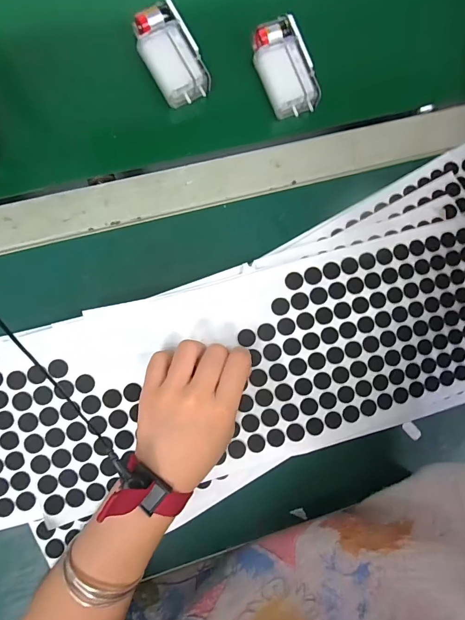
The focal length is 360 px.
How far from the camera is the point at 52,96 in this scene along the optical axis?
696 millimetres

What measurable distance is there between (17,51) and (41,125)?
0.357ft

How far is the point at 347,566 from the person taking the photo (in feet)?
0.69

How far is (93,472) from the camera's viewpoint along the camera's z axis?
269 millimetres

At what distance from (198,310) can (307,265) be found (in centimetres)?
9.8

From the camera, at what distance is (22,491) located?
273 millimetres

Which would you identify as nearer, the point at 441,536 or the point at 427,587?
the point at 427,587

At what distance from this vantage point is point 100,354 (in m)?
0.28

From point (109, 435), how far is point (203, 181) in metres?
0.23

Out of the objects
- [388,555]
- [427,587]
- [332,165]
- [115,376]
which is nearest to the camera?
[427,587]

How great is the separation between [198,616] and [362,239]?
327mm

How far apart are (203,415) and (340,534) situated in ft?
0.43

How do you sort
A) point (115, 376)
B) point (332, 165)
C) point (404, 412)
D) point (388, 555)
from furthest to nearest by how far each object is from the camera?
1. point (332, 165)
2. point (404, 412)
3. point (115, 376)
4. point (388, 555)

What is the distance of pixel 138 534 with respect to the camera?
23.9 centimetres

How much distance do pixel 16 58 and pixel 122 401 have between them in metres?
0.67

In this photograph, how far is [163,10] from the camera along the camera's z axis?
0.33 meters

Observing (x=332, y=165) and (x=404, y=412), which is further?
(x=332, y=165)

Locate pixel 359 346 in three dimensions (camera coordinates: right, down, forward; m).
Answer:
(0.106, 0.033, 0.302)

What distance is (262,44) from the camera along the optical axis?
0.34m

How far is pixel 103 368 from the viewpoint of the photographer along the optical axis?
27.6cm

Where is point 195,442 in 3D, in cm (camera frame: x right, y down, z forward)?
(-2.5, 9.2, 23.6)

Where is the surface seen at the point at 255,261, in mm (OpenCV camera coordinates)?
(19, -38, 308)

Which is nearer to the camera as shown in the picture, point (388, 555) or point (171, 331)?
point (388, 555)
